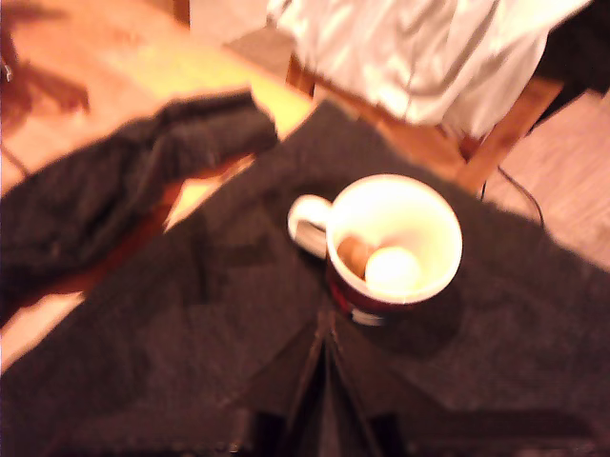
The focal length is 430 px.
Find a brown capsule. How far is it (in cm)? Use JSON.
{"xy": [355, 252], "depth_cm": 30.8}
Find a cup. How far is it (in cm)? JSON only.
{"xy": [386, 209], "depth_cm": 29.4}
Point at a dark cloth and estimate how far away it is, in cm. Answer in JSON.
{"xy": [71, 211], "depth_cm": 31.6}
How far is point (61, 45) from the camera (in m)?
0.423
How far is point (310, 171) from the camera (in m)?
0.360
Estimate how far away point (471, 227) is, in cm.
34.9
